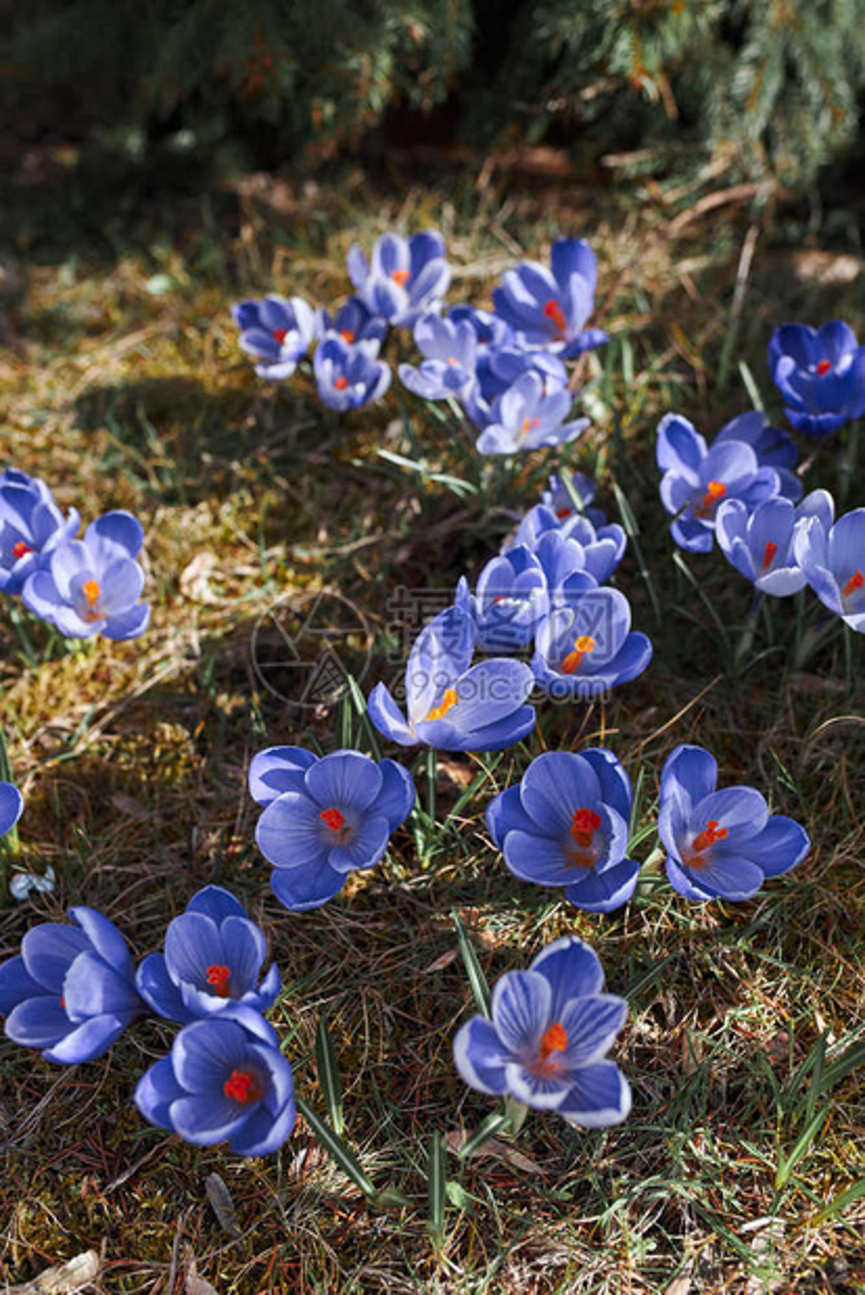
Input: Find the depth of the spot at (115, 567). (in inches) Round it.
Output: 24
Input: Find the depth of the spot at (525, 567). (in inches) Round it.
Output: 22
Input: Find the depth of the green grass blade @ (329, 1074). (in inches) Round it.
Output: 20
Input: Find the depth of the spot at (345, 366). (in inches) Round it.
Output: 28
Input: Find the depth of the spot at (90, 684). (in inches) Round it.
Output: 26
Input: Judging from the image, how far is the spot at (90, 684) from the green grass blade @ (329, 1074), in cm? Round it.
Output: 23
